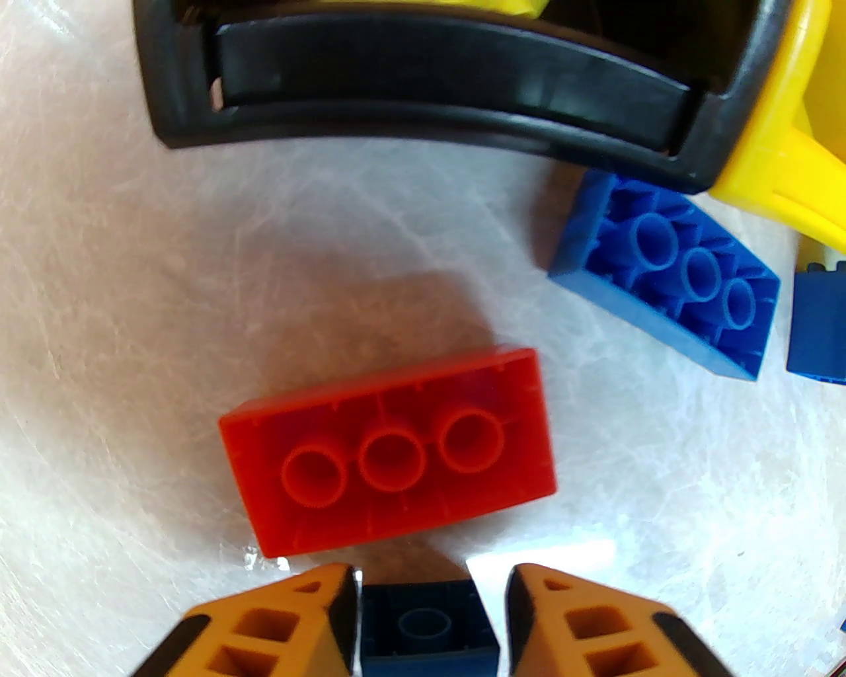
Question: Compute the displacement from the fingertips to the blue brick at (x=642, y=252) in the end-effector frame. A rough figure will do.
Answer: The end effector reaches the blue brick at (x=642, y=252) with its fingertips after moving 58 mm to the right, 61 mm up and 30 mm forward.

